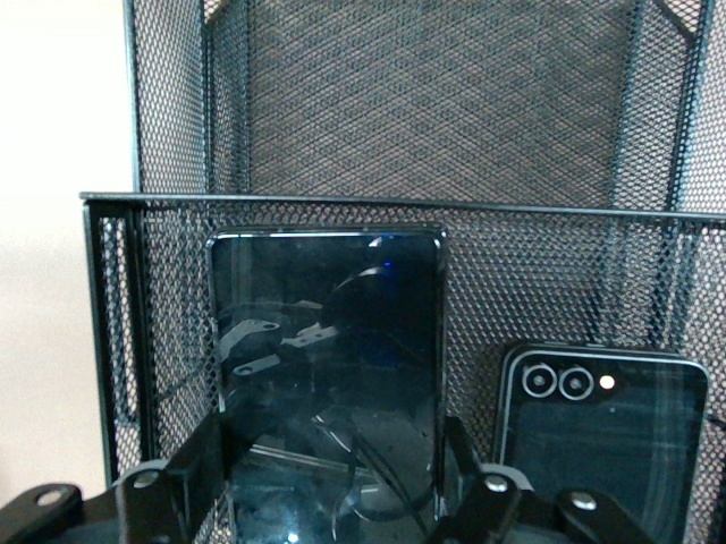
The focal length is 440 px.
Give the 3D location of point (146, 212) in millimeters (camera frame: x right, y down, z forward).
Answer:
(-76, -21, 152)

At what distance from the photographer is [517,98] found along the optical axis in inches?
10.79

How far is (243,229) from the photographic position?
0.499ft

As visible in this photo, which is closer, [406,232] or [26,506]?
[26,506]

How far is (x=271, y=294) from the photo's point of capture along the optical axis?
155mm

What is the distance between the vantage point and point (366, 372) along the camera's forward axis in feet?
0.516

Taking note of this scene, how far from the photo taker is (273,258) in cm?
15.3

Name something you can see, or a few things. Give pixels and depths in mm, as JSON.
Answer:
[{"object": "long slim black phone", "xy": [328, 385], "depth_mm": 159}, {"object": "squarish black phone", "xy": [600, 438], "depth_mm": 159}]

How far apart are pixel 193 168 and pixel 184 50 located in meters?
0.052

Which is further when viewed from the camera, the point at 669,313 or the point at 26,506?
the point at 669,313

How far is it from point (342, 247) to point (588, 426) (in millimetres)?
111

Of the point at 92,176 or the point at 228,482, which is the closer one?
the point at 228,482

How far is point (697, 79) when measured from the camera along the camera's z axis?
0.685ft

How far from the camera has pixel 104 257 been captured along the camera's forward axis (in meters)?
0.147

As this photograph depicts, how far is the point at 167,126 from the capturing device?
0.181 metres

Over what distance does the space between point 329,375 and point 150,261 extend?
3.15 inches

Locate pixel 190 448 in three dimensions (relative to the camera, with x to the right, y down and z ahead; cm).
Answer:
(-5.2, 5.1, 12.8)

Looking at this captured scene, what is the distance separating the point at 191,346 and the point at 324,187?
0.134m
